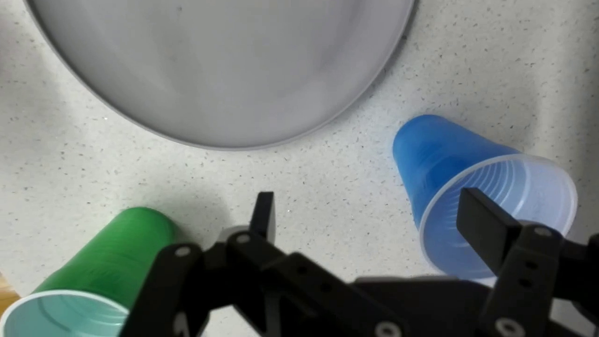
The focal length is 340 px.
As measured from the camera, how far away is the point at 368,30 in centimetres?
25.6

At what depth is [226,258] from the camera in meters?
0.11

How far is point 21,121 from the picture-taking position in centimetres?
27.5

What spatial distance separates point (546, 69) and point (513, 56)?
3.4 centimetres

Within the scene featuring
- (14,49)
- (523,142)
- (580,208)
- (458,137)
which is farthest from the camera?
(580,208)

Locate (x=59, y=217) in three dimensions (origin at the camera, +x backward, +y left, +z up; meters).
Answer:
(-0.315, 0.224, -0.049)

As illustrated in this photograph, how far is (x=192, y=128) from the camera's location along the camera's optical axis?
276mm

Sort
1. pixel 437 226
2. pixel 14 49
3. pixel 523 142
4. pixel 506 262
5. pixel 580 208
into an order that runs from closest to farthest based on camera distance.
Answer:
pixel 506 262, pixel 437 226, pixel 14 49, pixel 523 142, pixel 580 208

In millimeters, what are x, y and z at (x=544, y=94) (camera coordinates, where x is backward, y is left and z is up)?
(-293, -207, 60)

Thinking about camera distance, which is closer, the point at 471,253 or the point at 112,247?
the point at 471,253

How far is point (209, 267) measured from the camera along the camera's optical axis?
10.9 cm

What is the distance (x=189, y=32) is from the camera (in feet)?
0.82

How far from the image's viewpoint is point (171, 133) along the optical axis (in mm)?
273

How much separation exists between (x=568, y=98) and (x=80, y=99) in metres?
0.41

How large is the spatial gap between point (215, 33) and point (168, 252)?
0.19 m

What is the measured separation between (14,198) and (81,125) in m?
0.10

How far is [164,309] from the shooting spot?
0.271 ft

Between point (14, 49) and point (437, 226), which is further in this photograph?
point (14, 49)

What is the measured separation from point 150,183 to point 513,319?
297 millimetres

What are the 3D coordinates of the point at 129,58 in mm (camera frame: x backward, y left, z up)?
(-255, 129, 79)

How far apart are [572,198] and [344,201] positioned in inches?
6.86

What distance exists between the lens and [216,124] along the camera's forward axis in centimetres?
27.8
